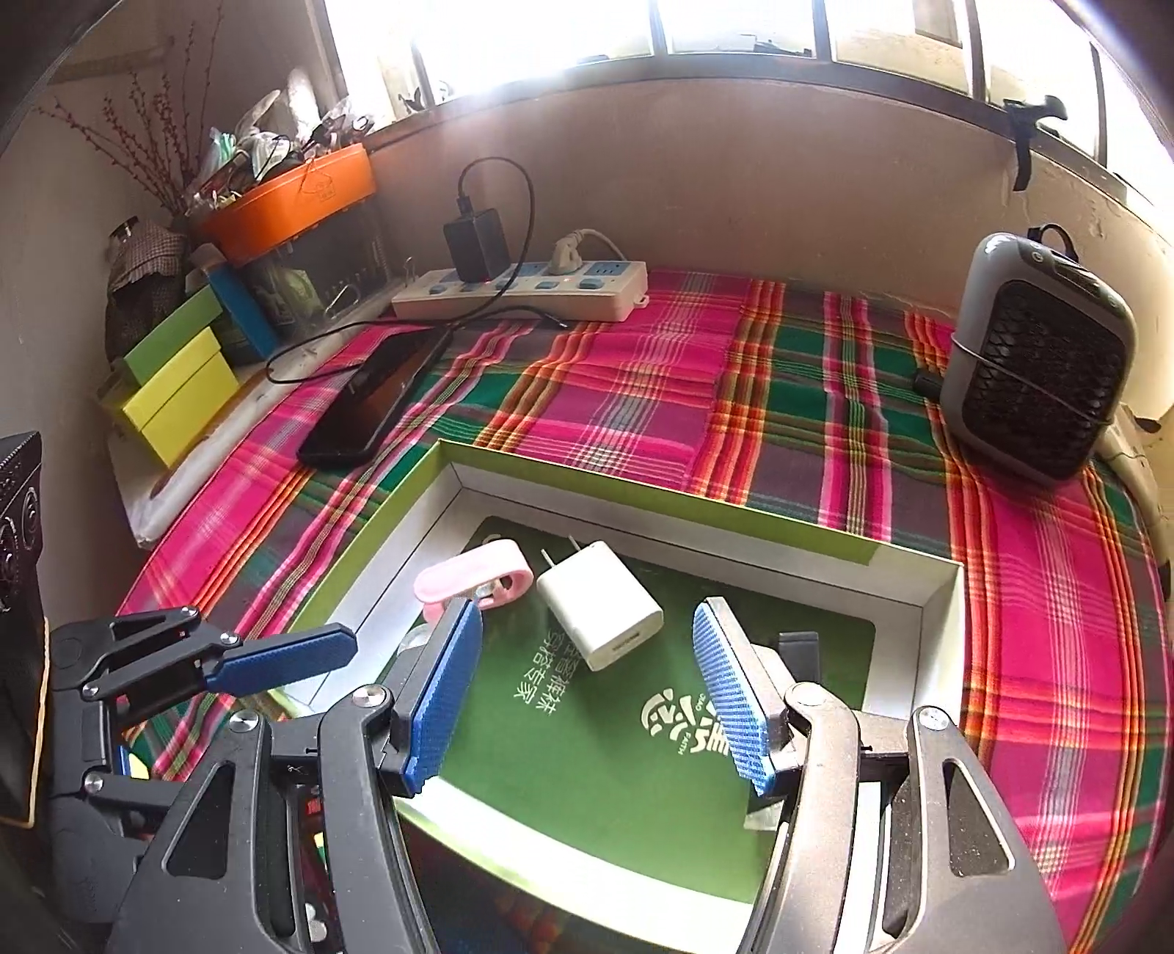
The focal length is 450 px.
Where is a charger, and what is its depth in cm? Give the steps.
Position in the image: (593, 594)
Edges: (570, 556), (632, 649)
Apparent size = sqrt((632 - 570)^2 + (649 - 556)^2) = 112 px
Actual size ≈ 4.2 cm
Depth = focal length * actual size / apparent size = 450 * 4.2 / 112 = 16.9 cm
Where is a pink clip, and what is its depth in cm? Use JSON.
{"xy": [486, 564], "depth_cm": 17.5}
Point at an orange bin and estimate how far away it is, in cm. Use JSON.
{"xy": [279, 210], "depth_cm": 33.2}
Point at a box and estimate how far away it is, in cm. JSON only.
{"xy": [902, 594], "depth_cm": 14.6}
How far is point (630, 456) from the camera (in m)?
0.23
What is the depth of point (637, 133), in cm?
30.6
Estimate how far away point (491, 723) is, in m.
0.15
